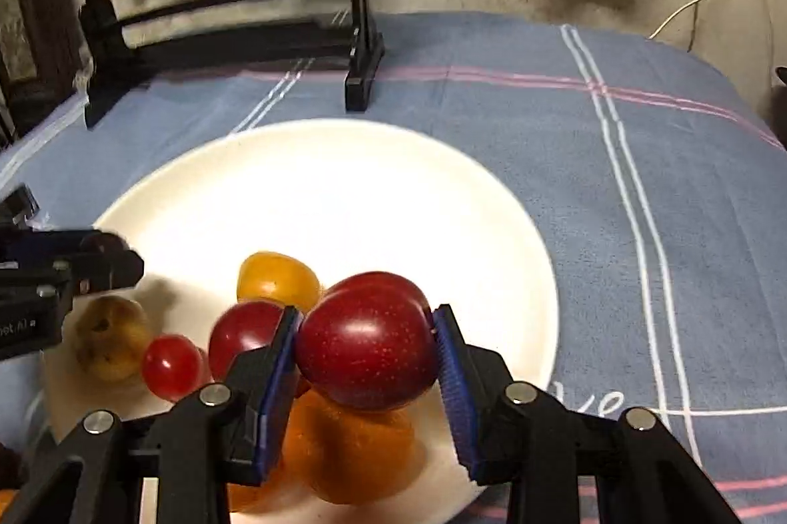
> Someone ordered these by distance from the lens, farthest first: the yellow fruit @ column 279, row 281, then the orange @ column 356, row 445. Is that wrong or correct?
Correct.
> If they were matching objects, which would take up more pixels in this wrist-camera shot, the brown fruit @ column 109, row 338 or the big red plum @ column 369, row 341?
The big red plum.
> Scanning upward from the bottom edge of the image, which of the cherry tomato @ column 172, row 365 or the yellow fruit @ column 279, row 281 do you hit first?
The cherry tomato.
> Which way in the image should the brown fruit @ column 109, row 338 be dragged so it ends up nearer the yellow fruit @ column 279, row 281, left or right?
Right.
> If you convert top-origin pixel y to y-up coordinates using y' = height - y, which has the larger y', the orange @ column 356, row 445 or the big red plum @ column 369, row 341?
The big red plum.
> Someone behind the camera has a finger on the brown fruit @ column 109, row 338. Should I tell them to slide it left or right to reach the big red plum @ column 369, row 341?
Right.
